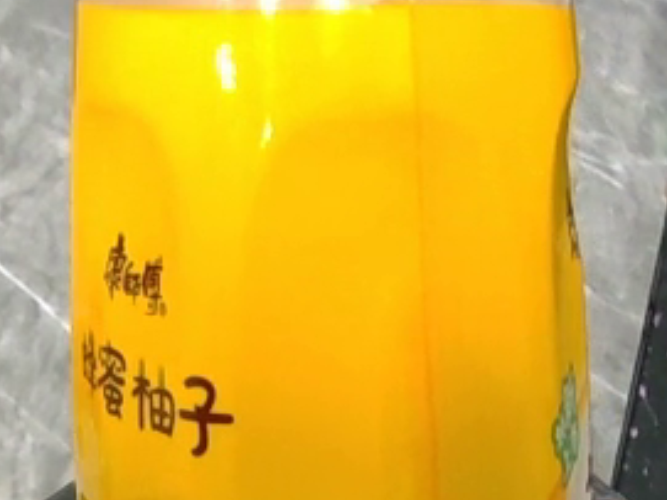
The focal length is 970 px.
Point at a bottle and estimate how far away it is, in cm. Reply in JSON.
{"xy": [331, 373], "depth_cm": 7.7}
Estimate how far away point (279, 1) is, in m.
0.07
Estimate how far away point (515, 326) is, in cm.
8.1
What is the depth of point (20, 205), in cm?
45.9
